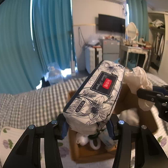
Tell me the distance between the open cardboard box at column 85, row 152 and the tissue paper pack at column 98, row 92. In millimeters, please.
191 millimeters or so.
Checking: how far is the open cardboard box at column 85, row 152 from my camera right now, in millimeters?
Somewhere near 161 millimeters.
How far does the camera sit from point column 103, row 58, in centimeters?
It's 152.6 centimeters away.
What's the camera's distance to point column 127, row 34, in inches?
The camera is 59.7 inches from point column 127, row 34.
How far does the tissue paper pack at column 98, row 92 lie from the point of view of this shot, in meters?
I'd estimate 0.095 meters.
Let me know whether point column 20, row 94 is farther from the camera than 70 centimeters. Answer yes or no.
no
